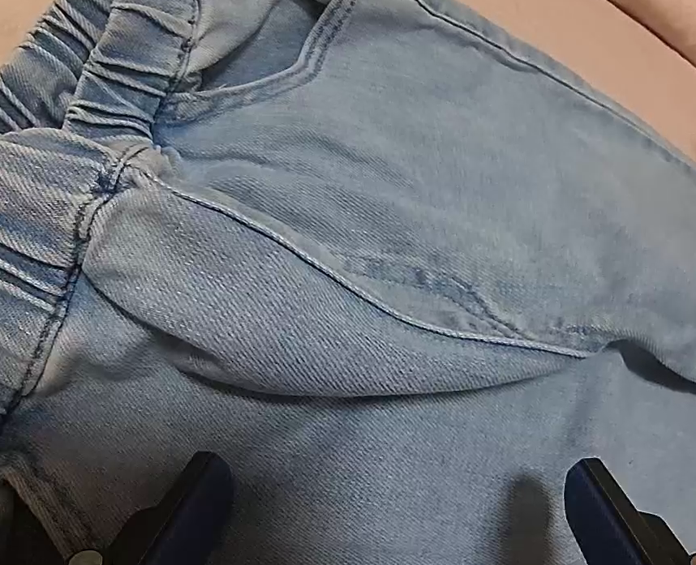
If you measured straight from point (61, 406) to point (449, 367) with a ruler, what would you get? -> Roughly 95 mm in a straight line.
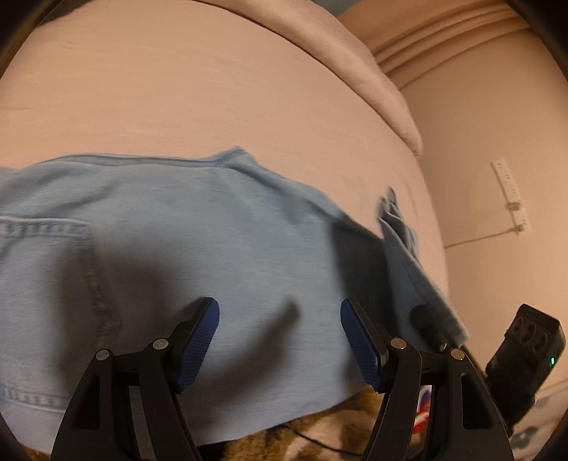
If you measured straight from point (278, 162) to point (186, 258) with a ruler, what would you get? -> Roughly 127 mm in a straight line.
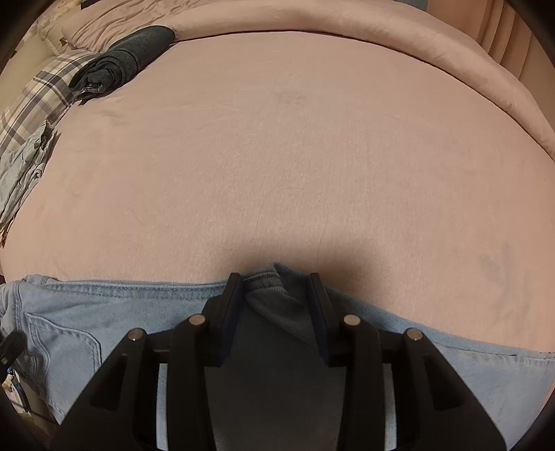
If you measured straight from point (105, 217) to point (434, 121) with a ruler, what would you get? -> Roughly 347 mm in a straight line.
